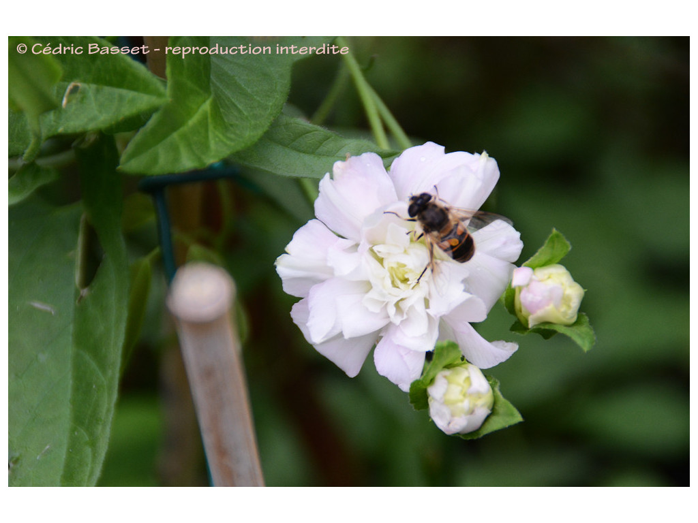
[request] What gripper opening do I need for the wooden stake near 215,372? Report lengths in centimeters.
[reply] 1.0 cm
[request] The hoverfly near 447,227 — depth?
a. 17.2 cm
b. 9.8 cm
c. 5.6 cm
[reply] a
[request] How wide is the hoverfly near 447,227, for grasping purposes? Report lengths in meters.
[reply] 0.014 m
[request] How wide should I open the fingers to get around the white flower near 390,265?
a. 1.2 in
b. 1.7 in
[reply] b
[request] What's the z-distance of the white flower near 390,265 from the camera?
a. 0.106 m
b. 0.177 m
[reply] b
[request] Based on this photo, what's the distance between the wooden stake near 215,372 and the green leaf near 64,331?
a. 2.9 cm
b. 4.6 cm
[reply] a
